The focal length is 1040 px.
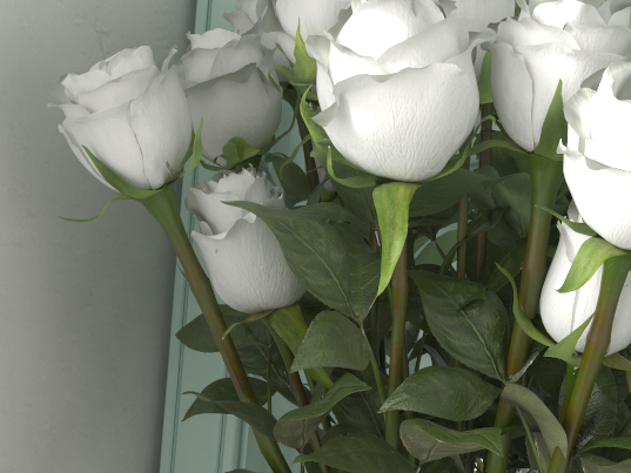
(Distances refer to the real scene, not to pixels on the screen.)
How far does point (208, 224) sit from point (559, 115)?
16 cm

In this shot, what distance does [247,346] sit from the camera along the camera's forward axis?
0.55 meters

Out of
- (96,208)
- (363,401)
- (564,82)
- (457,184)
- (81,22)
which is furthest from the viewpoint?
(96,208)

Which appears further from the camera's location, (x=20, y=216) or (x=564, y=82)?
(x=20, y=216)

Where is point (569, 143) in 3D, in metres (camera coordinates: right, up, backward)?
(0.08, 0.03, -0.35)

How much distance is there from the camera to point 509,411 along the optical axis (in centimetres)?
44

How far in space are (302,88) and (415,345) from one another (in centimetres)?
20

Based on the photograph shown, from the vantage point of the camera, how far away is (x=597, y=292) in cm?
39

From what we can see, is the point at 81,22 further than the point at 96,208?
No

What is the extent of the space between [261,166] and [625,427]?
24cm

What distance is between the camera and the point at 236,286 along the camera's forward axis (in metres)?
0.45

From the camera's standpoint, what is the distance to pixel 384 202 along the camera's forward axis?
378mm

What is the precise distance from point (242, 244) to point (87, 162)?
7 centimetres

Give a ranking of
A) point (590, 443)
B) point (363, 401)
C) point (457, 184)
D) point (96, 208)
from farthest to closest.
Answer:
1. point (96, 208)
2. point (363, 401)
3. point (457, 184)
4. point (590, 443)

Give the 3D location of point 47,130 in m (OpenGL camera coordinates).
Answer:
(-0.14, 0.05, -0.52)

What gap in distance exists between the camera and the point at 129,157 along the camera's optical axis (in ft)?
1.37

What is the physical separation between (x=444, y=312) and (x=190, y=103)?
0.52 feet

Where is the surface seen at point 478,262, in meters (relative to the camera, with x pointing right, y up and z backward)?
(0.08, -0.01, -0.51)

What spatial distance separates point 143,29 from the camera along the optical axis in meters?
0.60

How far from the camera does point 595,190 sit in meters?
0.34

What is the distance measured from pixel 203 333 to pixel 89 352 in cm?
10

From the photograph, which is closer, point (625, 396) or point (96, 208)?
point (625, 396)

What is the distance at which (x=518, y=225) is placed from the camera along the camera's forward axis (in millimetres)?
482
